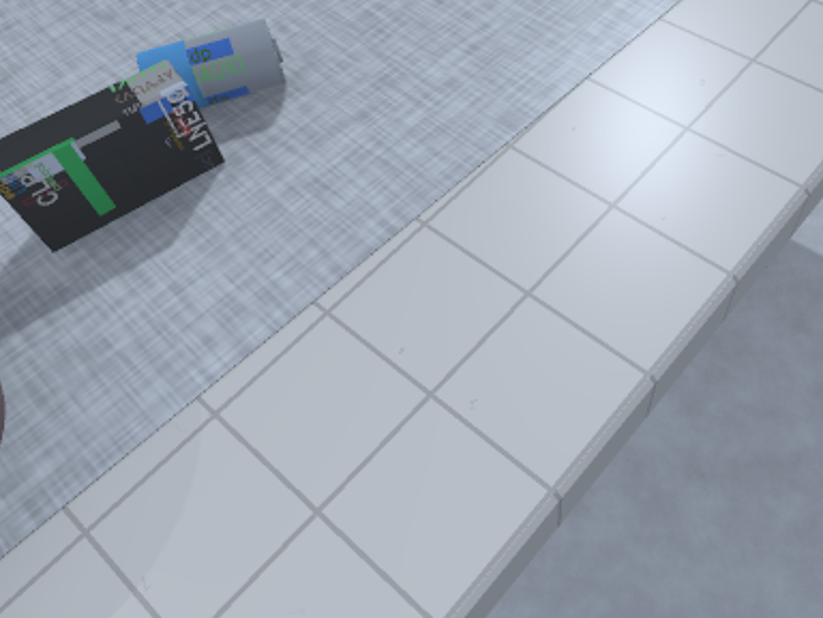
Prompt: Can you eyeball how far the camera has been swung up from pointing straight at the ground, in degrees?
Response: 33 deg

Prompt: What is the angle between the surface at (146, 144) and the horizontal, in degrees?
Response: 90 deg

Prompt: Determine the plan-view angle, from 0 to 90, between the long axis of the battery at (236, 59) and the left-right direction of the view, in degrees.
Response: 17 deg

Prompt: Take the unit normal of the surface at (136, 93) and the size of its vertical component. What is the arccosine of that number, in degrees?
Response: 1 deg

